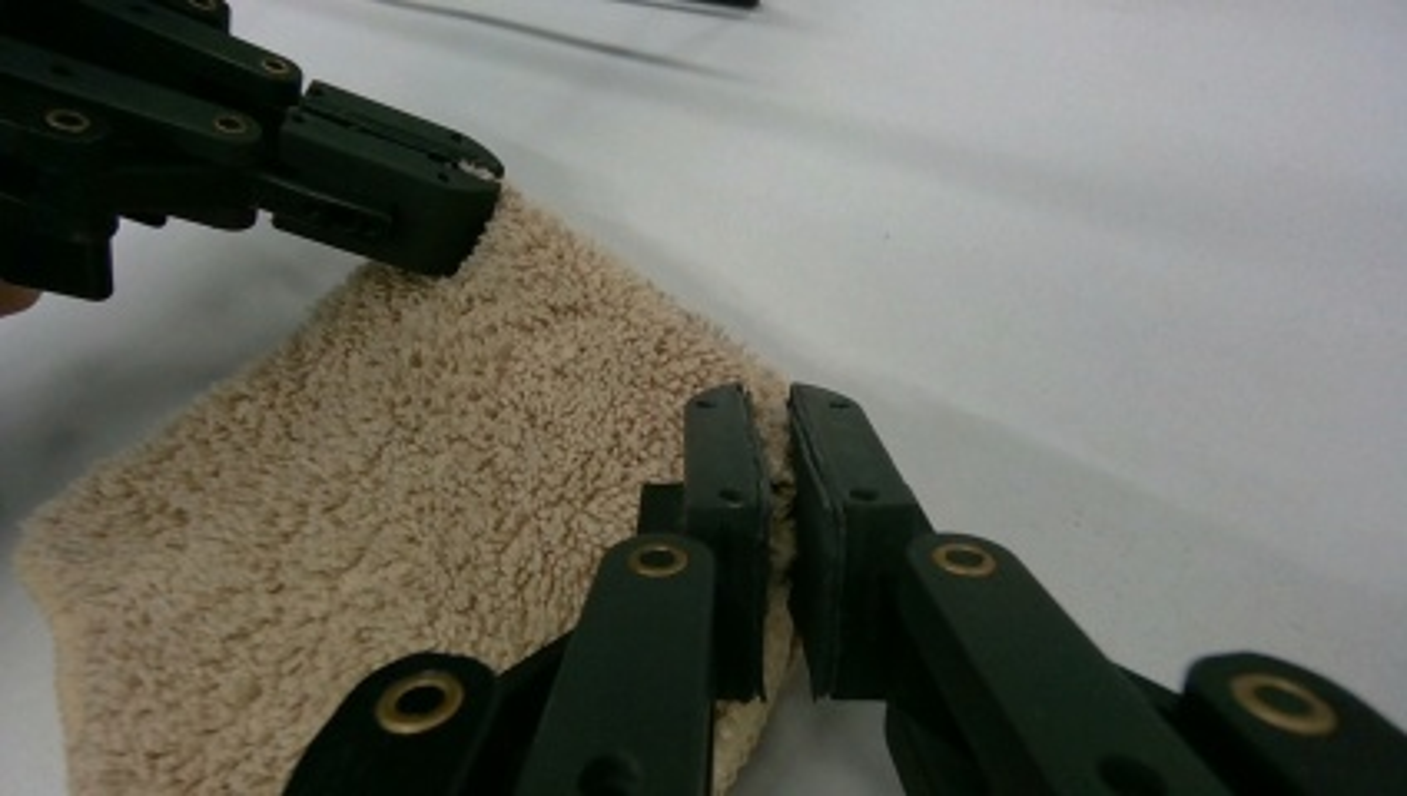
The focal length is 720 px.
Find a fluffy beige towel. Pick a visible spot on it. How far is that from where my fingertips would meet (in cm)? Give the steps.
Where the fingertips would meet: at (759, 440), depth ≈ 11.2 cm
Fluffy beige towel: at (373, 509), depth ≈ 12.2 cm
Forward = object depth - fingertip depth = 12.2 - 11.2 = 1.0 cm
Right of the fingertips ≈ -6.5 cm
Down from the fingertips ≈ 1.2 cm
Straight-line distance = √(forward² + right² + down²) = √(1.0² + (-6.5)² + 1.2²) = 6.7 cm
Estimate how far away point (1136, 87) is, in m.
0.15
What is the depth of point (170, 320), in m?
0.21
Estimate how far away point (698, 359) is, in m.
0.12
